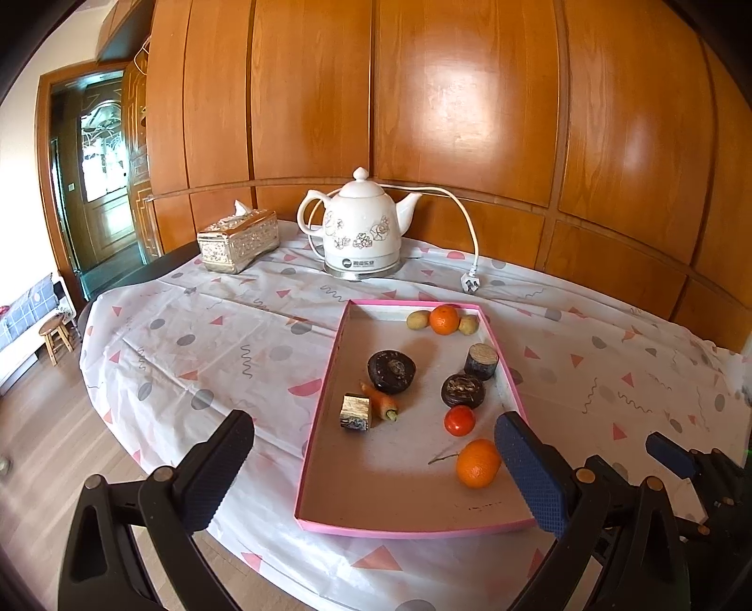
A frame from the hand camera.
### What is the depth value of the cut block near 356,412?
(A) 47.7 centimetres (B) 24.1 centimetres
B

### The smaller orange near 444,319 or the white floral kettle near 362,235, which one's closer?
(A) the white floral kettle (B) the smaller orange
B

### Give me the depth of the red tomato near 459,419.
(A) 14.1 centimetres (B) 24.2 centimetres
B

### What is the distance between the dark stump near 481,361 and the white floral kettle near 362,235, measured point to point?
(A) 29.4 centimetres (B) 62.8 centimetres
A

### What's the minimum gripper opening that fits around the cut block near 356,412?
(A) 1.5 centimetres (B) 2.7 centimetres
B

### Is it the silver tissue box near 238,239 or the large orange near 478,463 that's farther from the camera?
(A) the large orange (B) the silver tissue box
B

